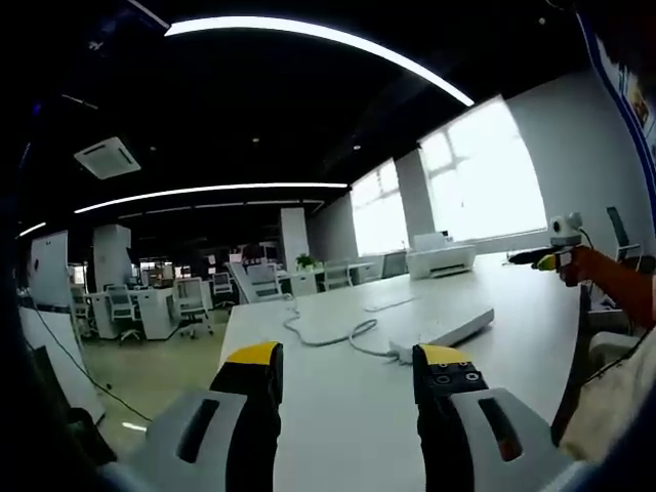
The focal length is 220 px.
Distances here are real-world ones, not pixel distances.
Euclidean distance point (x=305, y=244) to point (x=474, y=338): 602 centimeters
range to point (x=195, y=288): 270 centimeters
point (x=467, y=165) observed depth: 245 centimeters
